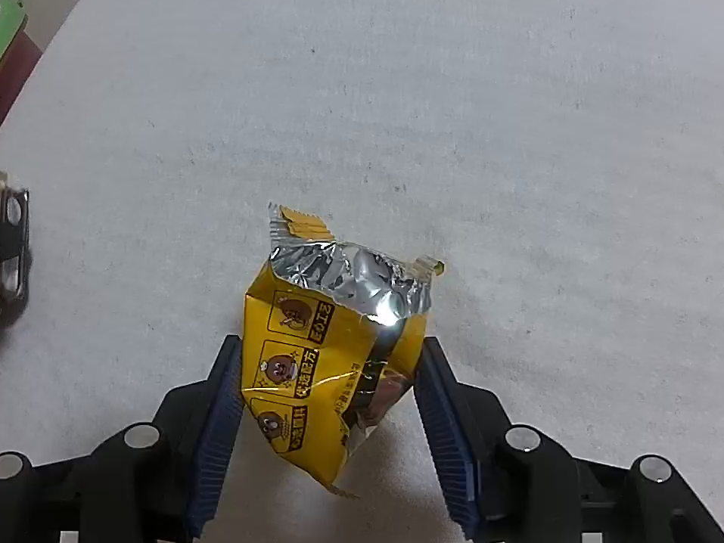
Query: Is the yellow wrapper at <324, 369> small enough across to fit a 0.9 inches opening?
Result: No
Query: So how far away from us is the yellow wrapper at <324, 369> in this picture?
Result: 10.6 centimetres
